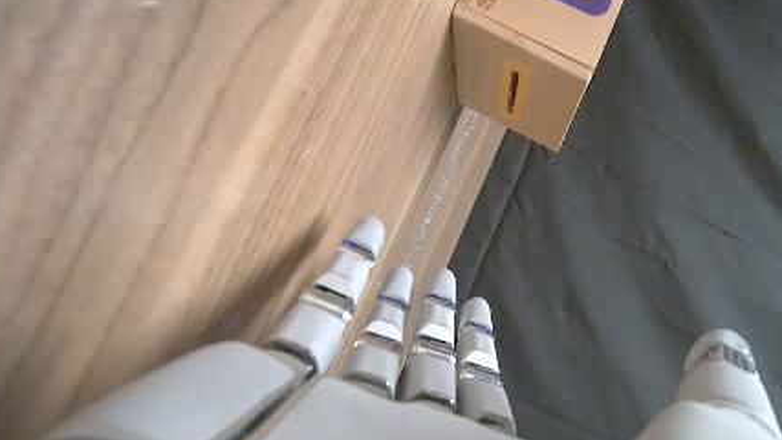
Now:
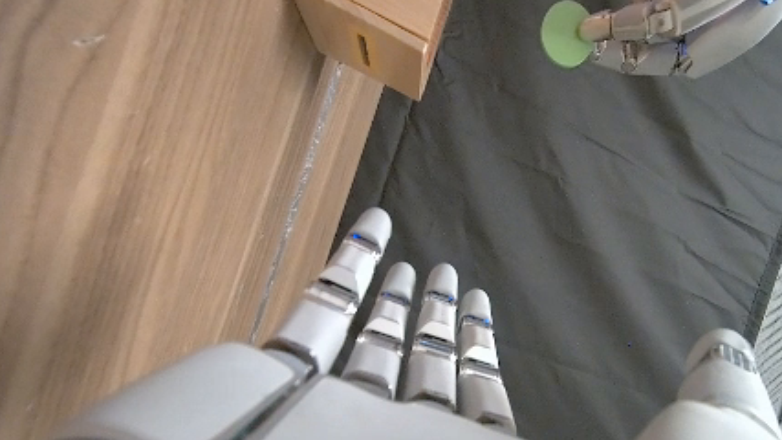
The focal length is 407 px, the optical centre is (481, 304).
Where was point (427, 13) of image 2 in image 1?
[594, 43]
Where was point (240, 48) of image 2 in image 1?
[406, 65]
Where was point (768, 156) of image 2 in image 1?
out of view
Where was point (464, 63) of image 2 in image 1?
[570, 145]
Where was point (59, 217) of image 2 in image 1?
[211, 183]
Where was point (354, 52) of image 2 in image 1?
[499, 96]
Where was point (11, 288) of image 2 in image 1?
[141, 258]
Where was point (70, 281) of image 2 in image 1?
[204, 271]
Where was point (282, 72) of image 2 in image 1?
[430, 110]
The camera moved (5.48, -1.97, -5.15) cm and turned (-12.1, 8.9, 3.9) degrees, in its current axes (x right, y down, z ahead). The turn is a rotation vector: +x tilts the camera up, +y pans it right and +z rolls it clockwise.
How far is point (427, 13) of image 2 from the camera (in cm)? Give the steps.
Match in image 1: (594, 43)
Lens distortion: small, but non-square pixels can throw off triangulation
Estimated depth ≈ 26.1 cm
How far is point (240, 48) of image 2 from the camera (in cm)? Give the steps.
Match in image 1: (406, 65)
Lens distortion: small, but non-square pixels can throw off triangulation
Estimated depth ≈ 22.2 cm
